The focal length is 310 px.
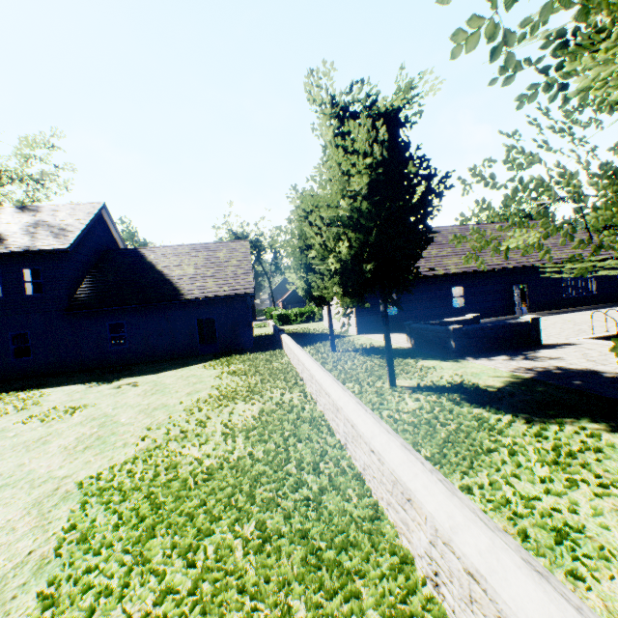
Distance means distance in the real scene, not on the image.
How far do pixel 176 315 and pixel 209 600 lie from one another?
17650 millimetres

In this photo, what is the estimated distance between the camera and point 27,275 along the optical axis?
21.7 meters

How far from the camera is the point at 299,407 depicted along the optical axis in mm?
7078

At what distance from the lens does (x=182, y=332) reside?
1866 cm

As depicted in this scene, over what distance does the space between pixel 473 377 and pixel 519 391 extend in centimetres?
147

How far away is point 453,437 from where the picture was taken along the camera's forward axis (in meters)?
4.95

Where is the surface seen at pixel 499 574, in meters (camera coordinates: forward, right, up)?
(1.74, 1.07, -1.49)

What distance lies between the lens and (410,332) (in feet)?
45.4

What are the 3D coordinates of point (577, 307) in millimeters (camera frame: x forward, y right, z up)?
(22938, 19963, 108)

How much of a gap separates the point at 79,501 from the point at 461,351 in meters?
10.8

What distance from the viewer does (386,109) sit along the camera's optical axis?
7.38 meters

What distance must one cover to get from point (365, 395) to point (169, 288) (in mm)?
15822

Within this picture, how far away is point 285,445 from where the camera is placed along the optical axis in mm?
5340

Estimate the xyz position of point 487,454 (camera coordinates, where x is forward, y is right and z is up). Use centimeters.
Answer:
(436, 252, -205)

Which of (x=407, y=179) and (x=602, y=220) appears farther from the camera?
(x=407, y=179)

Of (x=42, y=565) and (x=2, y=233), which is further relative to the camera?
(x=2, y=233)

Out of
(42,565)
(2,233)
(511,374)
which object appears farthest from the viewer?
(2,233)

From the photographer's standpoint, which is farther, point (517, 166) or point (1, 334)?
point (1, 334)

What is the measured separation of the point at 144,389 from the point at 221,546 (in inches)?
364

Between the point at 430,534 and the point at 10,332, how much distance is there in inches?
902

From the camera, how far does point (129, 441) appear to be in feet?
20.8

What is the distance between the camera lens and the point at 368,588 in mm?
2594

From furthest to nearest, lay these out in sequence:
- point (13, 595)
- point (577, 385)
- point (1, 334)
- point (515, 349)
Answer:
point (1, 334) → point (515, 349) → point (577, 385) → point (13, 595)
